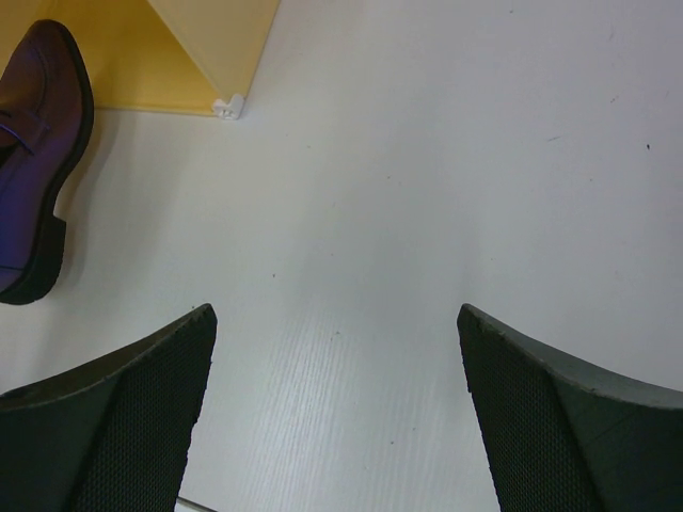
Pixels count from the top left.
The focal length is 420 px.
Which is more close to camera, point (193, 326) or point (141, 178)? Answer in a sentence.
The nearer one is point (193, 326).
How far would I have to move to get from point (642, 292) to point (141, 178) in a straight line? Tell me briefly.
About 49.3cm, straight-line.
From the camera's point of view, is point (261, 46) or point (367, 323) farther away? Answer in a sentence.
I'd go with point (261, 46).
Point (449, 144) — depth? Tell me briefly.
Around 39.1cm.
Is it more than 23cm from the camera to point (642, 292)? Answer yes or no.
Yes.
